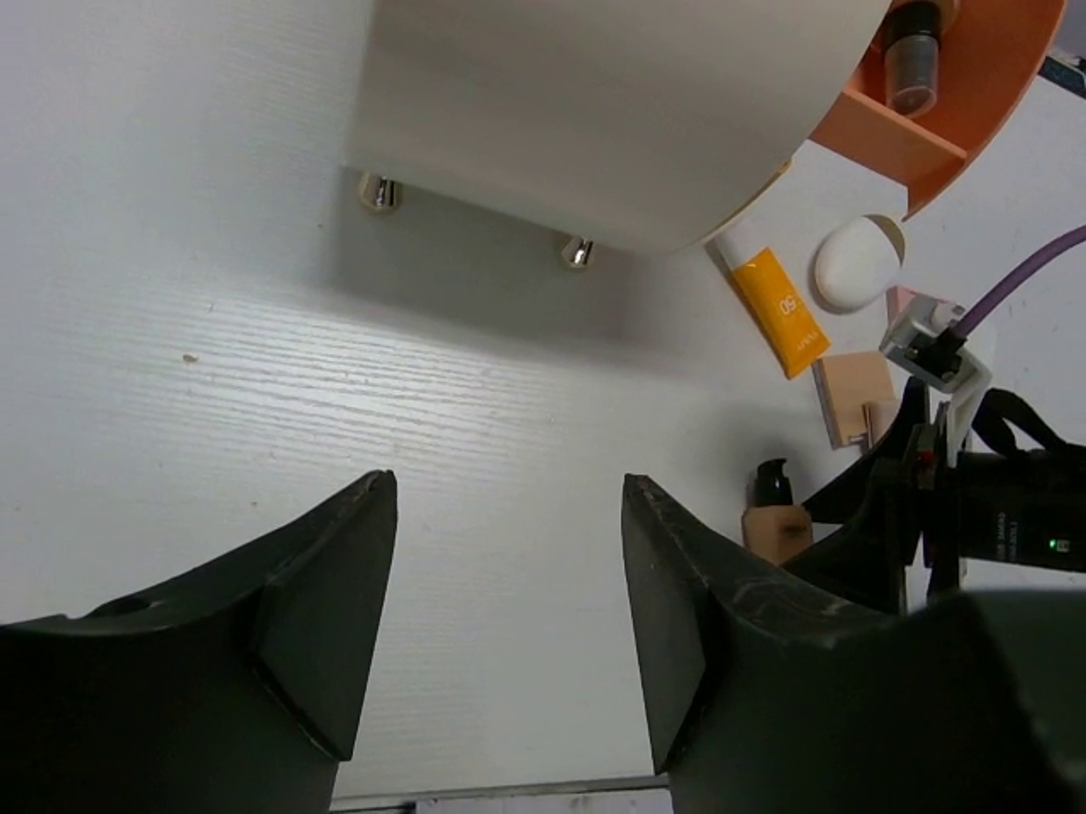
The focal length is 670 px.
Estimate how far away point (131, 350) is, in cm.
32.3
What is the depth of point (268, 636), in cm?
7.8
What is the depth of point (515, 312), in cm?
40.7
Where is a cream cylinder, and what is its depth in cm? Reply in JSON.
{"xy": [620, 122], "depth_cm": 25.2}
